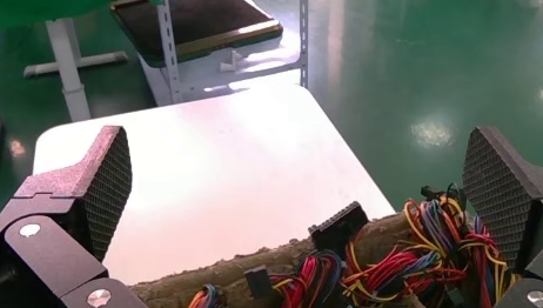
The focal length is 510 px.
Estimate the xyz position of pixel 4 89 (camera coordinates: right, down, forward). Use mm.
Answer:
(-1370, -329, 2574)

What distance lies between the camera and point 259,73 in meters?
1.91

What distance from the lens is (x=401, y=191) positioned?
5.975 feet

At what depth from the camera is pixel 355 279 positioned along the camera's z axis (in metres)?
0.42

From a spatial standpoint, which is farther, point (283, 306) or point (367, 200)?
point (367, 200)

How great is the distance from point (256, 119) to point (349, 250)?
0.67 m

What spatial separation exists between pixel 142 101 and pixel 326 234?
210.0 centimetres

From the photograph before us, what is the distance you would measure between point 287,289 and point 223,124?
2.272ft

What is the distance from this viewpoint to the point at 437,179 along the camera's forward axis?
186.0cm

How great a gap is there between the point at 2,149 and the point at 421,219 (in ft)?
7.17

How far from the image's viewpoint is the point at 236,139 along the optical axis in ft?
3.43

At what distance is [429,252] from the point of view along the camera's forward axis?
1.341 feet

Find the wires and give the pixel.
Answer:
(371, 275)

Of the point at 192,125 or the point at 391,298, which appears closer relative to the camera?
the point at 391,298

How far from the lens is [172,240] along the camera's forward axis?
2.777ft

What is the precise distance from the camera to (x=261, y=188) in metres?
0.93

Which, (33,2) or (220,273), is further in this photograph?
(33,2)

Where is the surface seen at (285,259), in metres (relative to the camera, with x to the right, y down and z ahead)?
(0.011, 0.089, 0.449)
